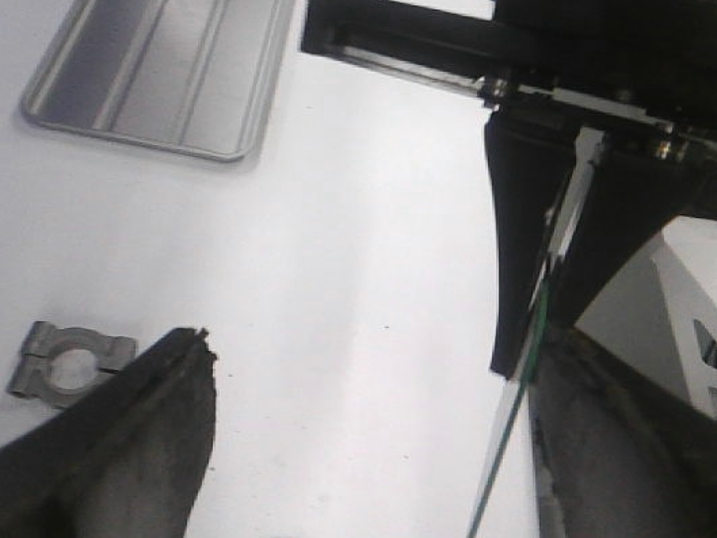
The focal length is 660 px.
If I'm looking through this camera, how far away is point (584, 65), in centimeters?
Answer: 14.5 centimeters
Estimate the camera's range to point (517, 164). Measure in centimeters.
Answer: 15.8 centimeters
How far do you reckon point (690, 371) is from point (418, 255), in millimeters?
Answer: 268 millimeters
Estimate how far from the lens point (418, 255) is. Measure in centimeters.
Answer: 42.1 centimeters
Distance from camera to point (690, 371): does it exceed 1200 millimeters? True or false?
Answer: false
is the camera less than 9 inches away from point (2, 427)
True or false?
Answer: false
